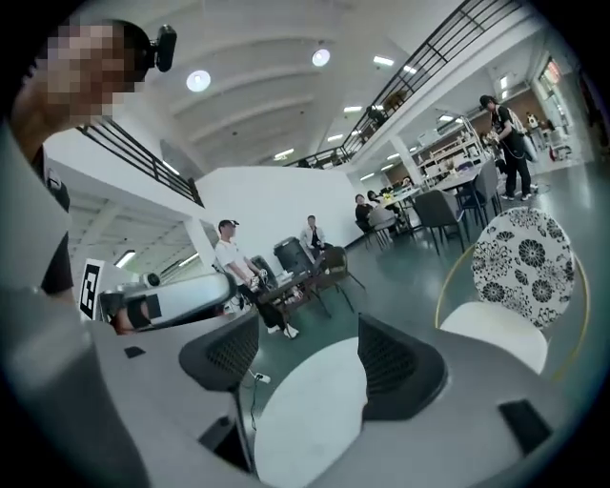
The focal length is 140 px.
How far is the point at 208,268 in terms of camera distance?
2220 millimetres

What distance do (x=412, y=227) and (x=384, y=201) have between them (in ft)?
2.511

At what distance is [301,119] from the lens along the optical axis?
4813mm

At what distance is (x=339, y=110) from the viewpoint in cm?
396.7

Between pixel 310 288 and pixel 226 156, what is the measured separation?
5.801 metres

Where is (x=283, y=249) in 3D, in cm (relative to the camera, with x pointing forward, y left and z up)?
(278.4, 42.6, -14.5)

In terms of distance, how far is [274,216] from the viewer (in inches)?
125.20

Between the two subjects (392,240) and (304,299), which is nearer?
(304,299)

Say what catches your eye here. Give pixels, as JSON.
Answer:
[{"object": "tabletop", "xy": [306, 409]}]

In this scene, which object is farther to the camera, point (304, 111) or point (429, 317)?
point (304, 111)

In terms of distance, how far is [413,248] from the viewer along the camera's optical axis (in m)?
1.933

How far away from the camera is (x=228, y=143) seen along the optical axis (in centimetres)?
421.6

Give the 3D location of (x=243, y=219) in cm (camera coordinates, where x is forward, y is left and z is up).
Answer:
(303.7, 137.7, 49.4)

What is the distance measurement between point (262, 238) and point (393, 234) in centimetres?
284.1

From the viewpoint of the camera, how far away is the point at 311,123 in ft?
16.860

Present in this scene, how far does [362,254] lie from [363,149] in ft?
13.087

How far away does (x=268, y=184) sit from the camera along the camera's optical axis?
3.216 m
